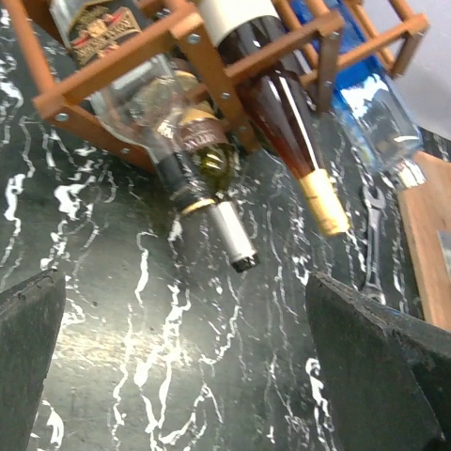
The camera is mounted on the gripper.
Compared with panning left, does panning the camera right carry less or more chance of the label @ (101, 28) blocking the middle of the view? less
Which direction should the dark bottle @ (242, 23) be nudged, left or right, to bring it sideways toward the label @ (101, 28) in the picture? left
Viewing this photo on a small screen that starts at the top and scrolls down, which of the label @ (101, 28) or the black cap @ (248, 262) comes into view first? the label
